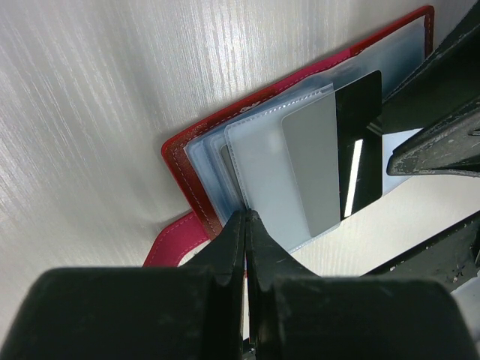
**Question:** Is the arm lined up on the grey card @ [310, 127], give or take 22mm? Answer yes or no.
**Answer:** No.

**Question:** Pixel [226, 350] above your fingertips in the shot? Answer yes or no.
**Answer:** No.

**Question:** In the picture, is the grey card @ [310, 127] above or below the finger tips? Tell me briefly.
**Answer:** In the picture, the grey card @ [310, 127] is above the finger tips.

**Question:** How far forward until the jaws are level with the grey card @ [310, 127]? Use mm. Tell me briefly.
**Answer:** The approach depth from the fingertips to the grey card @ [310, 127] is about 25mm.

